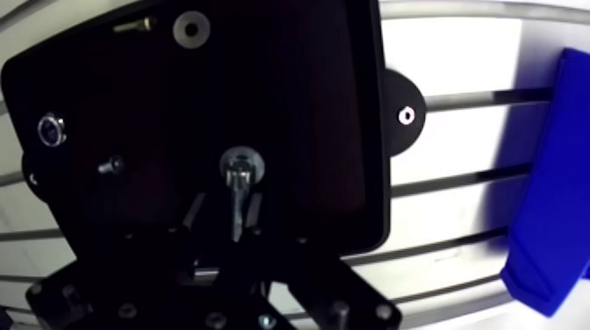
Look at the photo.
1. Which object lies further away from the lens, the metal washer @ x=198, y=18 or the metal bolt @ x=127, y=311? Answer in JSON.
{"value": "metal washer"}
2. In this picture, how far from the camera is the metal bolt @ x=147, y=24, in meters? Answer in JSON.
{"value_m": 0.133}
